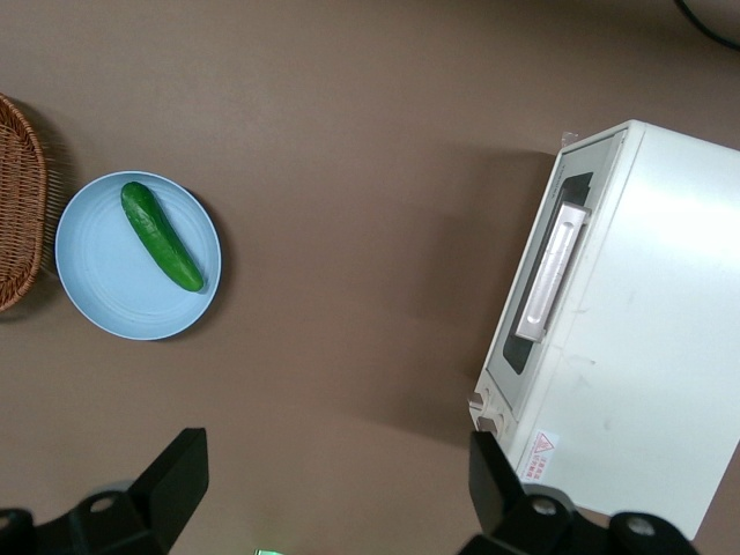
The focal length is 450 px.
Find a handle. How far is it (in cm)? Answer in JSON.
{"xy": [571, 216], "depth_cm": 40.8}
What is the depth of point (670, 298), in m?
0.40
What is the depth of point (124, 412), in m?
0.65
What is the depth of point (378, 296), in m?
0.62
